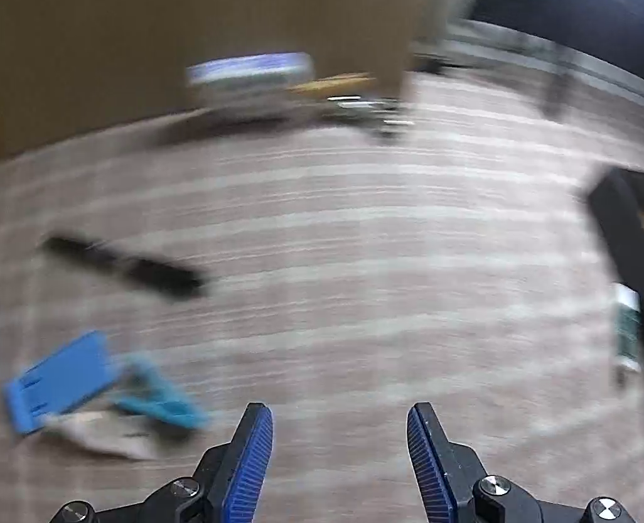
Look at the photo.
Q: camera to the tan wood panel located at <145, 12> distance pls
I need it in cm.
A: around 23.9 centimeters
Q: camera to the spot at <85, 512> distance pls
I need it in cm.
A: around 5.9 centimeters
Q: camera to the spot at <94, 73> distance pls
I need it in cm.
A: around 26.8 centimeters
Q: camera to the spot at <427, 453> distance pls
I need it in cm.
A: around 8.5 centimeters
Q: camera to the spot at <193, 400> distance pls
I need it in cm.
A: around 20.5 centimeters
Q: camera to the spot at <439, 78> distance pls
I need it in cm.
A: around 37.4 centimeters
